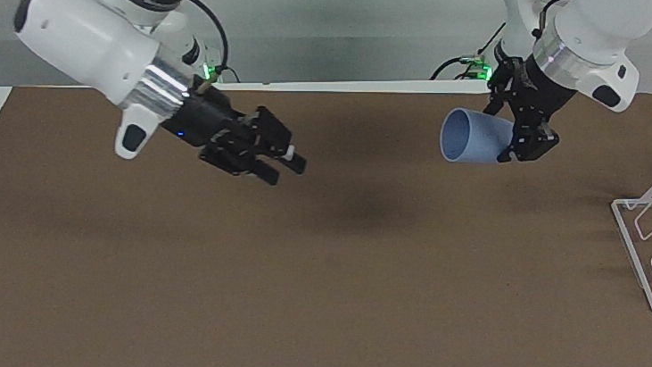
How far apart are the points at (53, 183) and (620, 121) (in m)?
1.18
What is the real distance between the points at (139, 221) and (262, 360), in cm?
36.5
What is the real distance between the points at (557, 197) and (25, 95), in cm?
115.1
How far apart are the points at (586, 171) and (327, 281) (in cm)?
57.7
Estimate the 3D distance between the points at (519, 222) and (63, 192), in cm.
88.0
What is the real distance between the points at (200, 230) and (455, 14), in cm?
124.0
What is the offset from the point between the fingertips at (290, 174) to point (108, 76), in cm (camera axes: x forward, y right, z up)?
-16.0, -17.6, 9.6
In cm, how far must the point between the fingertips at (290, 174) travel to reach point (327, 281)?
29.4
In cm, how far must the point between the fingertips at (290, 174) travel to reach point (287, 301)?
29.5
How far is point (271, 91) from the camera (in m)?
1.24
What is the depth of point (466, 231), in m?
1.03
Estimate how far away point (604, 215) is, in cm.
104.9
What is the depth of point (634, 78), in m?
0.65
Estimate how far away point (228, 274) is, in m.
0.97
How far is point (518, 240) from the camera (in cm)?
101.9
